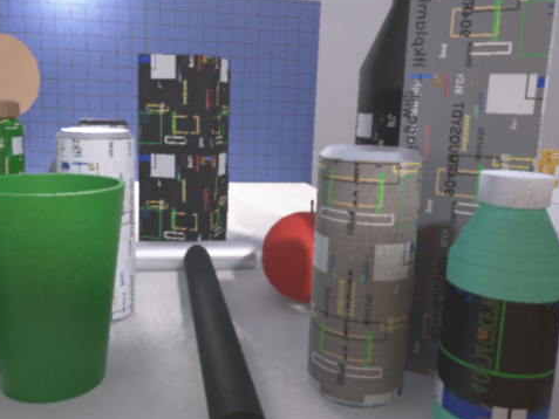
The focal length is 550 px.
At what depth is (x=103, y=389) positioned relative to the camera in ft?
0.957

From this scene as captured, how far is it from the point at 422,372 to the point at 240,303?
0.153 metres

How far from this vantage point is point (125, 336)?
35.8 cm

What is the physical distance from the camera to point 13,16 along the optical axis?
0.936 meters

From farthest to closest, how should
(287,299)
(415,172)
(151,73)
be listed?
(151,73) > (287,299) > (415,172)

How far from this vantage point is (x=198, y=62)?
0.505 m

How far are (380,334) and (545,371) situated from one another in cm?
7.3

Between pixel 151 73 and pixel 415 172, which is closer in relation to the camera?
pixel 415 172

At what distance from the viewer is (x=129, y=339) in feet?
1.159

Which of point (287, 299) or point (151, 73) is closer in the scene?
point (287, 299)

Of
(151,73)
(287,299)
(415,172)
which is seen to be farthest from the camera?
(151,73)

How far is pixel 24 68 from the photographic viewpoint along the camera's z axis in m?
0.607

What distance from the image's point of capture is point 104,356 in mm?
298

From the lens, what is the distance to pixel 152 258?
487 millimetres

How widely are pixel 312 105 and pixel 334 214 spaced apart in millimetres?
842

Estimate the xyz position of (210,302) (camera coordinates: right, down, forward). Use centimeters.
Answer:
(-4.6, 6.1, 35.7)

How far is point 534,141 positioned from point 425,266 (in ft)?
0.289

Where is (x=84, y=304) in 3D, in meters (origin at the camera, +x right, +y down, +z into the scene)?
(-0.098, 0.048, 0.271)

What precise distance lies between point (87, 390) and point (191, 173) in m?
0.273

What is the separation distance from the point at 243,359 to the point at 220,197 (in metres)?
0.299

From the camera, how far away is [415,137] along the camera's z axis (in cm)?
31.1

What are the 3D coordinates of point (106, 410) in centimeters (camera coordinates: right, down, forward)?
(-8.8, 10.2, 27.2)
